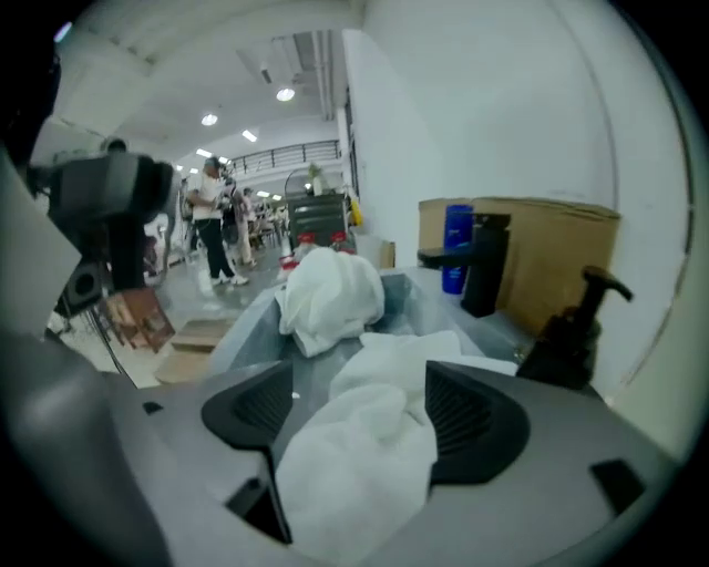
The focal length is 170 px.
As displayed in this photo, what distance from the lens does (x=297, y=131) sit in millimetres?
4601

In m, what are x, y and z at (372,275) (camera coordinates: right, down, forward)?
(0.051, -0.010, 0.416)

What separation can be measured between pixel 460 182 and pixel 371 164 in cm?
122.4

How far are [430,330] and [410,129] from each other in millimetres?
790

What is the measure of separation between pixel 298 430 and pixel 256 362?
13.0 cm

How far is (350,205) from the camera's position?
7.482ft

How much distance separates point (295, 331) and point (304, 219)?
120.2 centimetres

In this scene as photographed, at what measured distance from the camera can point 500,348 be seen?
0.556 feet

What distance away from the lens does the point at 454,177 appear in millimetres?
387

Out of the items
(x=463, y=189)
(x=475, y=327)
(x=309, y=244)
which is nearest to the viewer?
(x=475, y=327)

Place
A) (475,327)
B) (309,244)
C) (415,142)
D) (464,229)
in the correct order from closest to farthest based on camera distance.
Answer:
(475,327), (464,229), (415,142), (309,244)

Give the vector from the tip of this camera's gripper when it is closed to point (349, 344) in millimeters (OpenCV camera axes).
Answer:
(0, 96, 255)

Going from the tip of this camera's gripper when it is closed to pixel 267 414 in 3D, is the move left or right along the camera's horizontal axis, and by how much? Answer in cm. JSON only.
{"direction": "left", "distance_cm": 3.2}

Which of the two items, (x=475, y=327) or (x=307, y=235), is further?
(x=307, y=235)

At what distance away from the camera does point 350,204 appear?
228.3 centimetres

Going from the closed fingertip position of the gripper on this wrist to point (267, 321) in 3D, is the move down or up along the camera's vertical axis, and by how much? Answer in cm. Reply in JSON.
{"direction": "down", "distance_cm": 3.3}

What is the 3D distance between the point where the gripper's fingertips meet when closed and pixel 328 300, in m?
0.233

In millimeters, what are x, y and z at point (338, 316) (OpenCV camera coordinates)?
(-30, 78, 345)

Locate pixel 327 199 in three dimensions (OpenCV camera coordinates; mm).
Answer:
(-210, -660, 1294)

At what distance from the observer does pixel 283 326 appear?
1.115ft

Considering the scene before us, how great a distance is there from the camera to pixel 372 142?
1148 millimetres

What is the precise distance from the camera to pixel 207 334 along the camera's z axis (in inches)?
42.55

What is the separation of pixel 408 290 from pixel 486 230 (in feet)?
0.839

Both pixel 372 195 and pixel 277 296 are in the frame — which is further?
pixel 372 195

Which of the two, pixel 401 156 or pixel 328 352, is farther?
pixel 401 156

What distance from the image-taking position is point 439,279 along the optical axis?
387 millimetres

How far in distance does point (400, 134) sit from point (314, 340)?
3.127 feet
